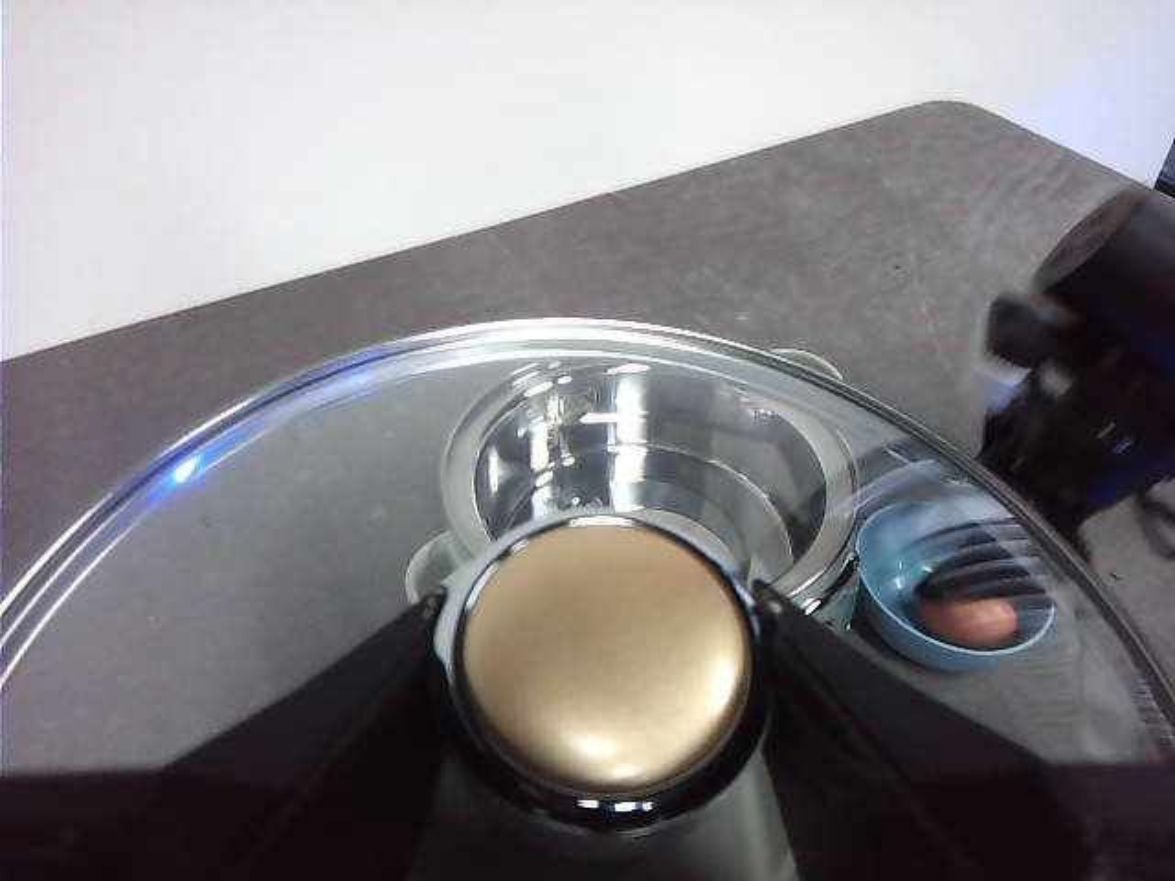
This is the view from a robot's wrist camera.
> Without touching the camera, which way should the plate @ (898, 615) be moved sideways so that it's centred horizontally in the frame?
left
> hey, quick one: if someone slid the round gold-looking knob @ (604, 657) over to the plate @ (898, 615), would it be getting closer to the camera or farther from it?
farther
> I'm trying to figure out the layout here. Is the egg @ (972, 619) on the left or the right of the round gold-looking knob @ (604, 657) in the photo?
right
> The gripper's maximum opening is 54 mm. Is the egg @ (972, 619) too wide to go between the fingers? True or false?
false
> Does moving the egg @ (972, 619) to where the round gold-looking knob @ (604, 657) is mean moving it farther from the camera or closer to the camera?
closer
